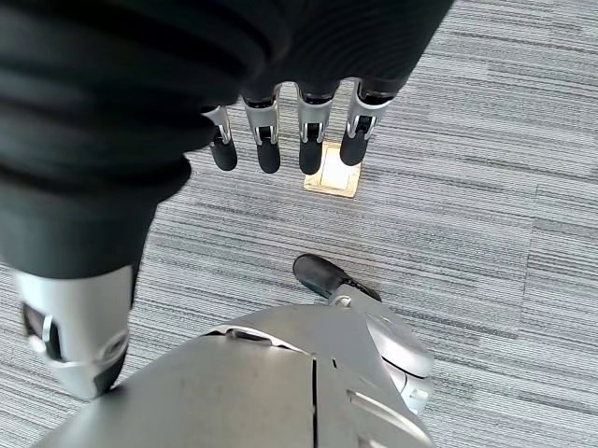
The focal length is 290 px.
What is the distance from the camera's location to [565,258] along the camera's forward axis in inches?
21.70

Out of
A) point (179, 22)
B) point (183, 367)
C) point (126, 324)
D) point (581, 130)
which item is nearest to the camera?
point (179, 22)

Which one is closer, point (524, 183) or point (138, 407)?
point (138, 407)

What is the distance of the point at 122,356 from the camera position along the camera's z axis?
0.228ft

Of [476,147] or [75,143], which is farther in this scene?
[476,147]

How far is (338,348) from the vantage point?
0.175 m

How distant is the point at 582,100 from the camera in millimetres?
562

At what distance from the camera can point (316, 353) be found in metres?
0.139

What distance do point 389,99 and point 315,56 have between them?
7.5 cm

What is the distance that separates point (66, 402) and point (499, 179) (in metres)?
0.998

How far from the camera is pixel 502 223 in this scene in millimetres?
564

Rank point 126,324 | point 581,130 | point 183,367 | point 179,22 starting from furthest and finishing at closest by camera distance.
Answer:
point 581,130 → point 183,367 → point 126,324 → point 179,22

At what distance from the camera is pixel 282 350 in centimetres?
12.3

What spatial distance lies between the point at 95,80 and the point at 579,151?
796mm

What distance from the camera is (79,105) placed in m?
0.040

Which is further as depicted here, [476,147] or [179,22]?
[476,147]

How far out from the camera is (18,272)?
0.049 meters

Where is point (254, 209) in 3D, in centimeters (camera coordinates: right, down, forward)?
(-6.3, -6.0, 61.3)

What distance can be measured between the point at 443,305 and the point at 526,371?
0.192 metres

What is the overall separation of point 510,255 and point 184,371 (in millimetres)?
658

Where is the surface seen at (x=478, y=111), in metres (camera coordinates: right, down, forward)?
(0.381, -0.249, 0.581)

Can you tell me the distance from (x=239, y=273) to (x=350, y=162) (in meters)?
0.455

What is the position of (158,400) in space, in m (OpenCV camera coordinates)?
(-0.031, 0.040, 0.073)
